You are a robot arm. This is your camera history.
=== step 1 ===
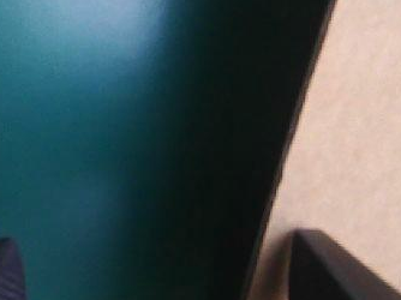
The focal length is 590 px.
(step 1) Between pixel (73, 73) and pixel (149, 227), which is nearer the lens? In the depth comparison of pixel (149, 227) and pixel (73, 73), the closer one is pixel (73, 73).
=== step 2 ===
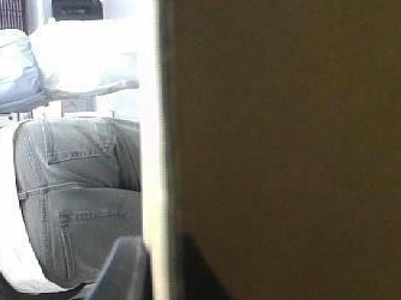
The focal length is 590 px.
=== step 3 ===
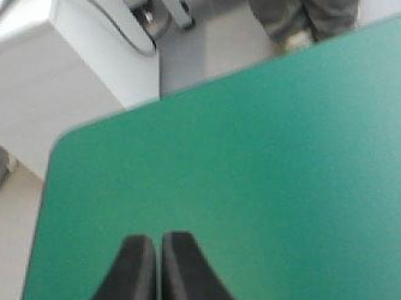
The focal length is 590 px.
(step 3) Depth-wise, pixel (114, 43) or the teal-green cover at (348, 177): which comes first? Depth-wise, of pixel (114, 43) and the teal-green cover at (348, 177), the nearer is the teal-green cover at (348, 177).
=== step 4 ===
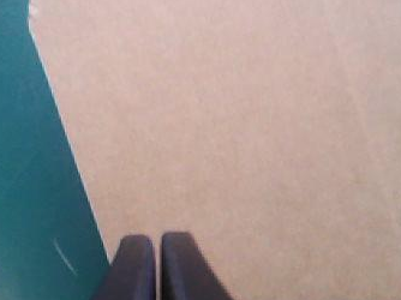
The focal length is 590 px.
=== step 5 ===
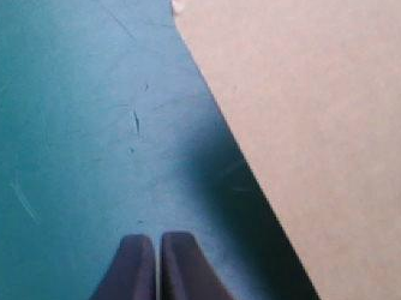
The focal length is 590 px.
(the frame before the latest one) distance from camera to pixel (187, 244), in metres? The distance between the camera and pixel (187, 244) comes out to 0.111 m.
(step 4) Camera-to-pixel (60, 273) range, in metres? Pixel (60, 273) is at a depth of 0.255 m.
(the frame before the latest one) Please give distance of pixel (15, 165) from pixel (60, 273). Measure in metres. Measured in 3D, the distance from pixel (15, 165) to pixel (60, 273) is 0.053 m.
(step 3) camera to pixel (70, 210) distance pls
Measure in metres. Looking through the camera, pixel (70, 210) is about 0.601 m away.
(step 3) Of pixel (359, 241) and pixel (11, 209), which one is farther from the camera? Of pixel (11, 209) and pixel (359, 241), the more remote from the camera is pixel (11, 209).
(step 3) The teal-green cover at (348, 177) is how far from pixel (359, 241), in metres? Pixel (359, 241) and the teal-green cover at (348, 177) are 0.058 m apart.
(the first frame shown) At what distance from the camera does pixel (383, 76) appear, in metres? By my estimate, pixel (383, 76) is 0.129 m from the camera.
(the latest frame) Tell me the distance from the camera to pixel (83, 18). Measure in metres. Measured from the camera, pixel (83, 18) is 0.253 m away.
